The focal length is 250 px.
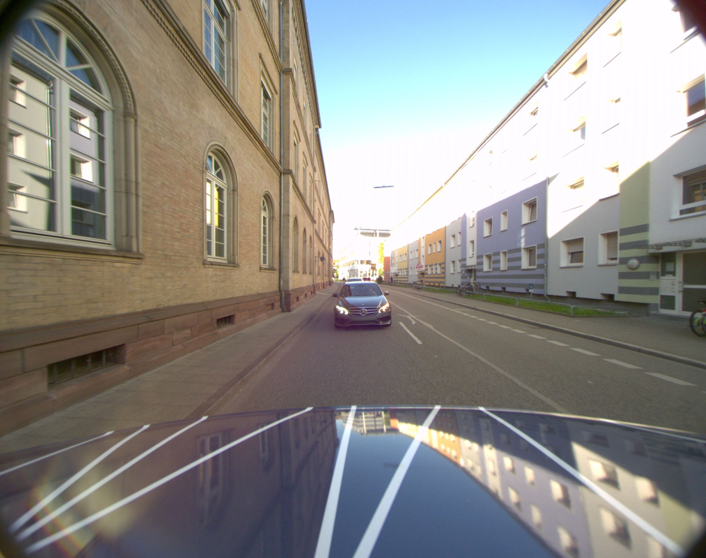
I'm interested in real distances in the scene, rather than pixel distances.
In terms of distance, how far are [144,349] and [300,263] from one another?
10096 millimetres

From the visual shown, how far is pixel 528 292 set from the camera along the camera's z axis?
48.9ft

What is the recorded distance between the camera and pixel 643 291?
8803mm

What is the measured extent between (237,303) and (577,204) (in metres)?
15.7

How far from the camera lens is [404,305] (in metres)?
14.6

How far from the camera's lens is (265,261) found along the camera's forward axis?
952cm

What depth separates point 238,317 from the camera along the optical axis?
674cm

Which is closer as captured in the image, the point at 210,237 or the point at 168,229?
the point at 168,229

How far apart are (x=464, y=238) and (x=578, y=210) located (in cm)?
1227

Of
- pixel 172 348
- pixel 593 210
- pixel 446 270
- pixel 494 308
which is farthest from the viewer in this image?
pixel 446 270

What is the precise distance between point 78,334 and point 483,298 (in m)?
18.5

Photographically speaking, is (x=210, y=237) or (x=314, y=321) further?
(x=314, y=321)

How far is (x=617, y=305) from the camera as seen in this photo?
10026 millimetres

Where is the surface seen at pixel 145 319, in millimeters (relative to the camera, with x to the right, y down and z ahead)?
(-3281, 594, 3891)

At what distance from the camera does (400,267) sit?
5029 centimetres

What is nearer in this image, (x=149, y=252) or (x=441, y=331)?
(x=149, y=252)

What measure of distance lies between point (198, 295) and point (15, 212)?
9.09 feet

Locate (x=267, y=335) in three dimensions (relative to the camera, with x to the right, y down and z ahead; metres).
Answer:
(-2.41, 1.50, 6.91)

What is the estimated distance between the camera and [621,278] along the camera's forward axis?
9.52 meters

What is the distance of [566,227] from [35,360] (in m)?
16.9

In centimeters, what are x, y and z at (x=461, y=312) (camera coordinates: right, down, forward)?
(543, 154, 1258)

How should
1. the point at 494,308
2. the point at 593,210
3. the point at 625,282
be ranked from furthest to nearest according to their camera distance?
1. the point at 494,308
2. the point at 593,210
3. the point at 625,282

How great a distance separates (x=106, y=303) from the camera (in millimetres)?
3290
